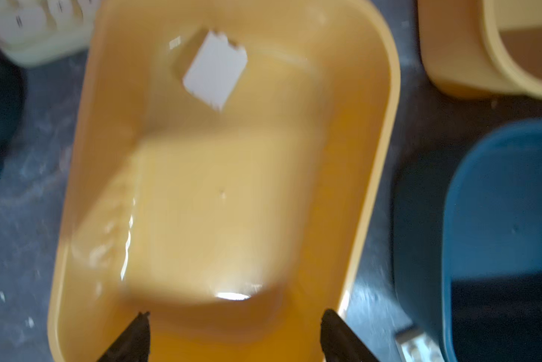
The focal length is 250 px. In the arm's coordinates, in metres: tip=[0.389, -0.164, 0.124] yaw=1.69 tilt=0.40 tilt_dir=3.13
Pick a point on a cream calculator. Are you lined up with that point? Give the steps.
Cream calculator: pixel (36, 6)
Where the gripper would land: (228, 239)
Error right in the image: about -0.121 m
Error up in the image: about 0.148 m
Image right, in the arm's axes = (cos(yaw), sin(yaw)) = (cos(1.69), sin(1.69)) = (-0.119, 0.993)
Image up, in the arm's axes = (-sin(yaw), cos(yaw)) = (-0.993, -0.119)
Move = error right * image right + error up * image up = -0.121 * (-0.119, 0.993) + 0.148 * (-0.993, -0.119) = (-0.133, -0.138) m
Target = tip + move = (0.389, -0.164) + (-0.133, -0.138) = (0.256, -0.302) m
Length of the move = sqrt((-0.133)^2 + (-0.138)^2) = 0.192 m
Lined up (within 0.02 m)? 0.192 >= 0.02, so no
